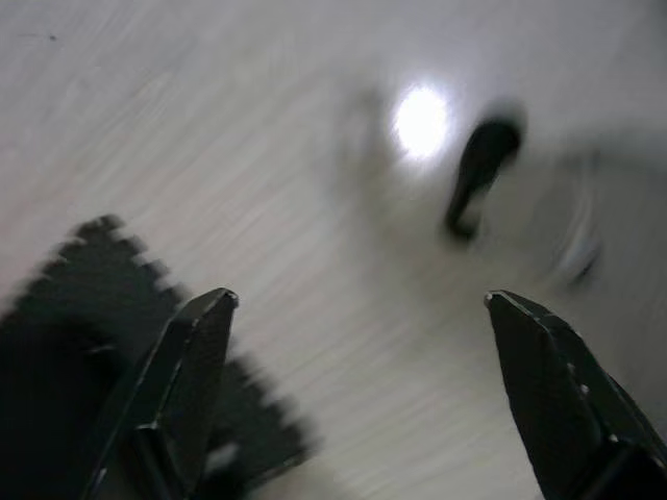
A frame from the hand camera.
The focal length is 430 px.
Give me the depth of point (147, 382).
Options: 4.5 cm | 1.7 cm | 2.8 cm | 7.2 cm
7.2 cm
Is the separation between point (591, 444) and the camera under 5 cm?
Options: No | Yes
No
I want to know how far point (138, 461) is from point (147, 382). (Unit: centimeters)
1.2 cm.
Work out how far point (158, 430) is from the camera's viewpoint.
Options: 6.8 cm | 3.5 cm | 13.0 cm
6.8 cm
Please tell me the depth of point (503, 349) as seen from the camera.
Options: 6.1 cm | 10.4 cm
10.4 cm
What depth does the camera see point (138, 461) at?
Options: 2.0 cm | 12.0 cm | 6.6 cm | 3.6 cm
6.6 cm
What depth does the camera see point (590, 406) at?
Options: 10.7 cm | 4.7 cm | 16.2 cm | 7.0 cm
7.0 cm
